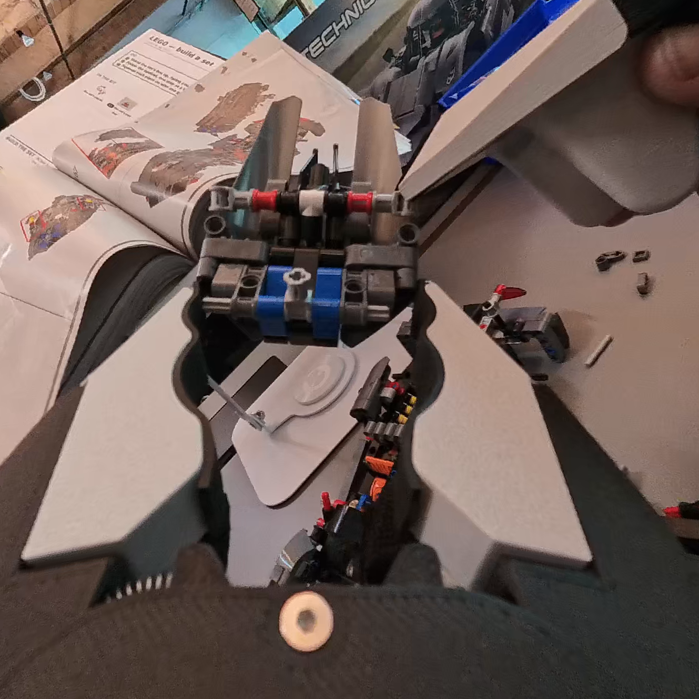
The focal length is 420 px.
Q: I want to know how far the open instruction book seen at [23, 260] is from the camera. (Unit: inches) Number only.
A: 9.8
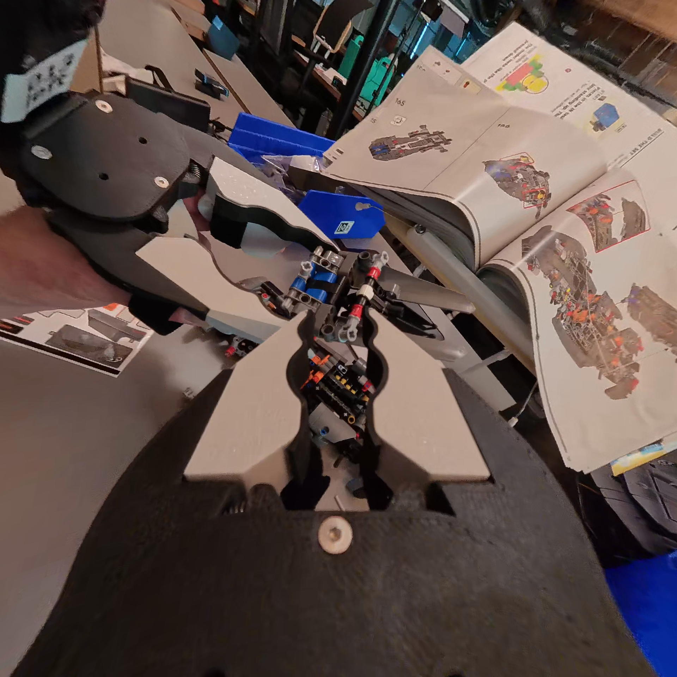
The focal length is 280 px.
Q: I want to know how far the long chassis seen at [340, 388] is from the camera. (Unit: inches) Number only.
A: 12.3
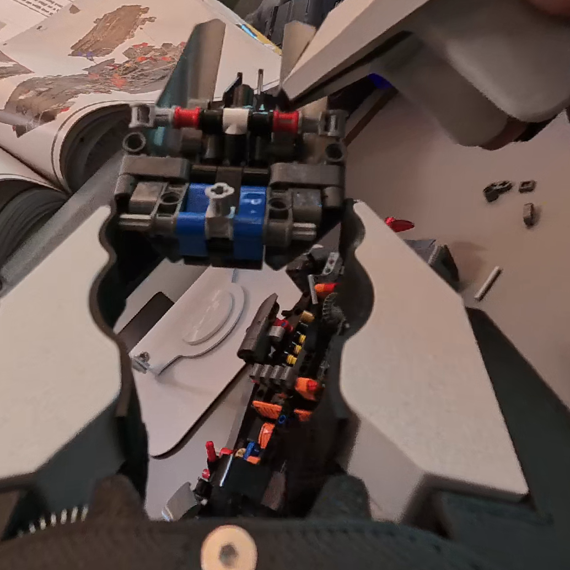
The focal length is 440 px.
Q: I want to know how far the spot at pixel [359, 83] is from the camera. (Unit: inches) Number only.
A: 21.6
